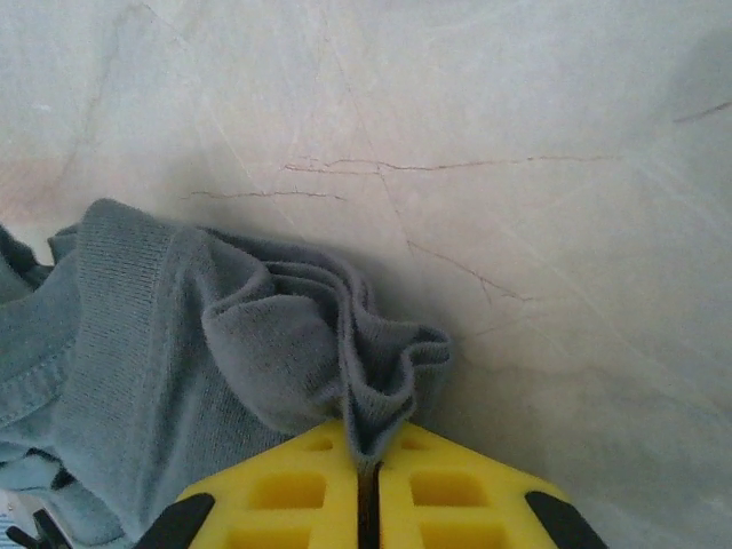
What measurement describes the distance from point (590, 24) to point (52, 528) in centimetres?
65.1

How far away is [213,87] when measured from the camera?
0.122 m

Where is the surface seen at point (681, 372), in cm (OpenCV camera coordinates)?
(5.0, 1.5, 6.9)

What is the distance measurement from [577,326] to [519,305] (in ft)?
0.034

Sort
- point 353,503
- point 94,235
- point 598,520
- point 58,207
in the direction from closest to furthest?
point 353,503
point 598,520
point 94,235
point 58,207

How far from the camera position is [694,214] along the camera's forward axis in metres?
0.063

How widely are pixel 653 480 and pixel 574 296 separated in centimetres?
3.4

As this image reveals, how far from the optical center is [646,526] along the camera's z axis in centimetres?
7.9

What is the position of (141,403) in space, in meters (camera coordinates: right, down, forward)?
(-0.050, 0.029, 0.102)

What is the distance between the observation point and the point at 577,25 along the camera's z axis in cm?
6.6

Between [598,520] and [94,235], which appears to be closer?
[598,520]

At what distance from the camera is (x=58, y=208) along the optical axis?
0.221 metres

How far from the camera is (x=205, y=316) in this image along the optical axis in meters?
0.092

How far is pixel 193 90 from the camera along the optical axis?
0.128 metres

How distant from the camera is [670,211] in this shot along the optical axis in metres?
0.065

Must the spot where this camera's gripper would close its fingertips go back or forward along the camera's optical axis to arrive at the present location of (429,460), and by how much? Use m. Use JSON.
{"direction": "back", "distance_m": 0.020}

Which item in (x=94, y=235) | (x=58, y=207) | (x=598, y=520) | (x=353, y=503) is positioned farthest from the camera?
(x=58, y=207)

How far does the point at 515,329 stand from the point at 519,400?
0.049ft

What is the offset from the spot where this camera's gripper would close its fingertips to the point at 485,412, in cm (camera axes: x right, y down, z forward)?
(2.5, -0.6, 0.2)

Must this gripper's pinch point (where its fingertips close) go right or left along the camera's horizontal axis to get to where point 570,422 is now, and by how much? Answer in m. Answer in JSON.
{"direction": "right", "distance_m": 0.038}

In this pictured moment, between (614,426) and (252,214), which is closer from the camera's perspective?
(614,426)

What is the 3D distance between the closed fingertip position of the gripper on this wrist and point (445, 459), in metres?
0.024

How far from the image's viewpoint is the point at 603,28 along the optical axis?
0.064 m

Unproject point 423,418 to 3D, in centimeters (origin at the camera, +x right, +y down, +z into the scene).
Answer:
(1.4, 3.2, 10.2)

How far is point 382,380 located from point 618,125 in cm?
5.9

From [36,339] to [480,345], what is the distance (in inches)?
4.42

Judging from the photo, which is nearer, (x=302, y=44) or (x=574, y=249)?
(x=574, y=249)
